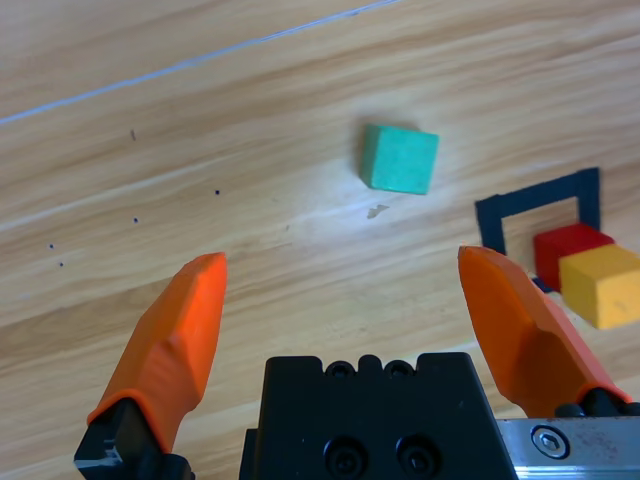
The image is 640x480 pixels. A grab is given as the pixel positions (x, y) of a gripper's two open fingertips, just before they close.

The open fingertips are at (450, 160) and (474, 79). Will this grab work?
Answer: No

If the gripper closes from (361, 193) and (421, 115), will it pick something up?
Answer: Yes

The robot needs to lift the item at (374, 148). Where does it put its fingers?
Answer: [[337, 171], [446, 142]]

